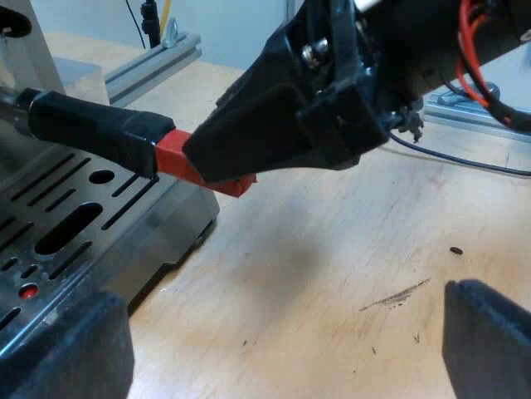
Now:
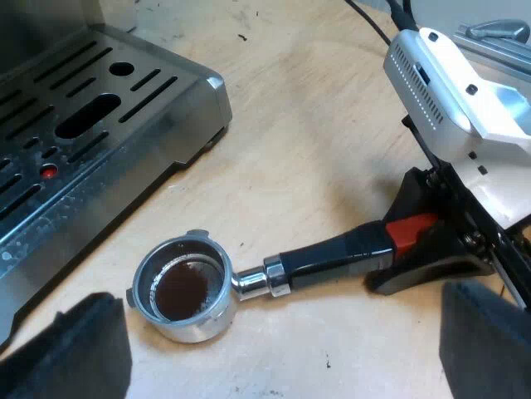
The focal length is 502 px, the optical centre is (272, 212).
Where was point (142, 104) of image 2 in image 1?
[125, 208]
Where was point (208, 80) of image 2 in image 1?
hidden
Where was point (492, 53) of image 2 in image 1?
[466, 117]
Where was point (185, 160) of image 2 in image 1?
[175, 260]
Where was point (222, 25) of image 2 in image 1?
hidden
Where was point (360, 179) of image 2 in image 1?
[359, 255]
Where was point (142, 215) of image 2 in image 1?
[134, 325]
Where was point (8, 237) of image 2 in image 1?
out of view
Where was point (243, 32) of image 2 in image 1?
hidden
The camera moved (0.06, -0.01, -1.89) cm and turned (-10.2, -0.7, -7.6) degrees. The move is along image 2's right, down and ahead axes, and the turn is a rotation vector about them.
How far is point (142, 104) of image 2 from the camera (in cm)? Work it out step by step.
In image 1: (125, 208)
Lens distortion: small
Corrected for the turn = (125, 208) rotated by (10.2, 0.7, 7.6) degrees = (136, 98)
Parallax in x = 136 - 142 = -6 px, too small to triangulate
Estimated depth ≈ 37.0 cm
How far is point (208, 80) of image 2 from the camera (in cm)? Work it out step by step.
In image 1: hidden, so can't triangulate
Estimated depth ≈ 39.8 cm
